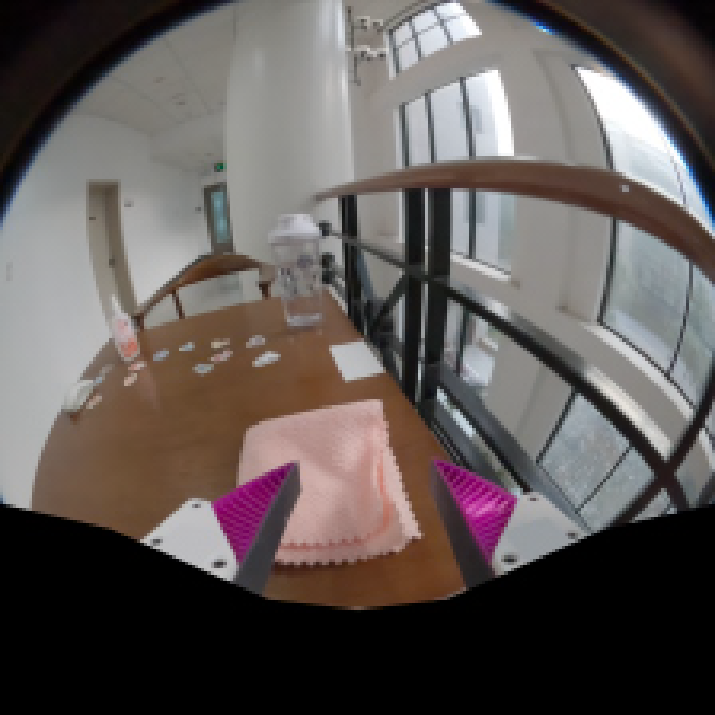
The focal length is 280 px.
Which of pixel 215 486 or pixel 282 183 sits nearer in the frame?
pixel 215 486

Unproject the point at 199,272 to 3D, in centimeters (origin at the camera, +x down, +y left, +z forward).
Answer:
(-39.3, 74.5, 111.8)

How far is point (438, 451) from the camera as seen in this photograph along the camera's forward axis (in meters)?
0.266

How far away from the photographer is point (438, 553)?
0.172 m

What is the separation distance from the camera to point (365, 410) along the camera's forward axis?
26.4 centimetres

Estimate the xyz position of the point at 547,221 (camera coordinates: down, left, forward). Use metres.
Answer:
(-1.498, -2.104, 2.279)

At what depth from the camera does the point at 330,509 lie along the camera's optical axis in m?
0.197

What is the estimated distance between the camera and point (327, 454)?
23.9 cm

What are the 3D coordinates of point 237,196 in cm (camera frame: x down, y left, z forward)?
(-99.4, 74.5, 140.3)

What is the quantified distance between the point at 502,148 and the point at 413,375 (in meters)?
4.471

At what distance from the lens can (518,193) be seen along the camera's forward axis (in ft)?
0.791

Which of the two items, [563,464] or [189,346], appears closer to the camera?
[189,346]

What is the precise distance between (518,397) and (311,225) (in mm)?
3270

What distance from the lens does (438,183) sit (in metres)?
0.369

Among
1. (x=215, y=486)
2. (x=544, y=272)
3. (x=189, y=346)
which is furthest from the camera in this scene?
(x=544, y=272)

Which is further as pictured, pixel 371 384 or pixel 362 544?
pixel 371 384

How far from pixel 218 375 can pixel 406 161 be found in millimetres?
6817

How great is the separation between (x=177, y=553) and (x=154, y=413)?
36.5cm

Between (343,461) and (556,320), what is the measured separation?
317.4 cm

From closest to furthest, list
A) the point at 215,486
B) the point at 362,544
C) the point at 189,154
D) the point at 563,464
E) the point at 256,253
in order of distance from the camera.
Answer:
the point at 362,544 < the point at 215,486 < the point at 256,253 < the point at 563,464 < the point at 189,154

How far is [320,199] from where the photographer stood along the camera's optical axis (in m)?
1.378

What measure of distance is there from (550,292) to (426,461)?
126.49 inches

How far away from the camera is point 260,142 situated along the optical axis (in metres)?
1.183
